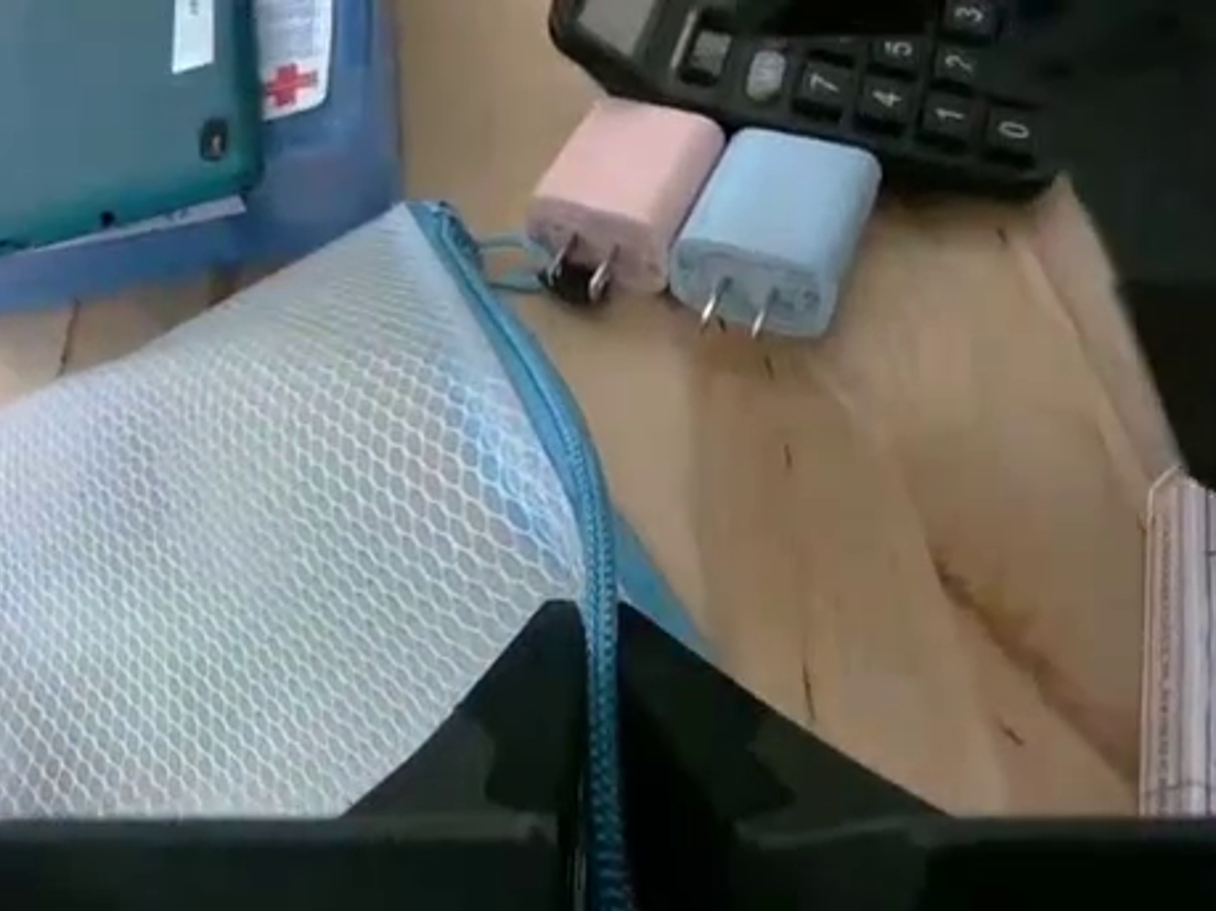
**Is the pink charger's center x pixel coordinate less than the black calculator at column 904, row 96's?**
yes

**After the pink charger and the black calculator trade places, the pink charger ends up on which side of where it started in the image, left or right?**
right

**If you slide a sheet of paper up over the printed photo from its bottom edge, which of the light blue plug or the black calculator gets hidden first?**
the light blue plug

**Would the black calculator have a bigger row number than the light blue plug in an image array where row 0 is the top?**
no

